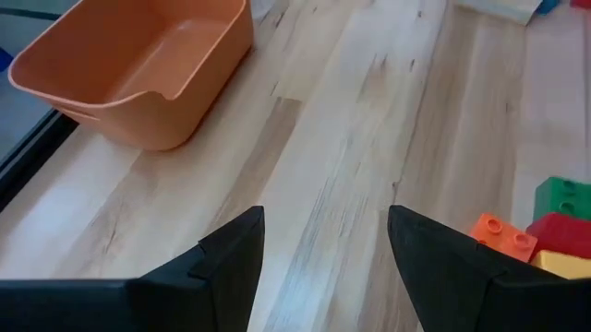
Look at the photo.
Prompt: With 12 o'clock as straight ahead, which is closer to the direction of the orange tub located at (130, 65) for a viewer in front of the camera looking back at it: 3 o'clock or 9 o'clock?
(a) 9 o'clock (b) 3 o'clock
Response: b

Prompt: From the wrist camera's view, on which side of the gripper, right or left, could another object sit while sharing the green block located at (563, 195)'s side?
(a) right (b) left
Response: a

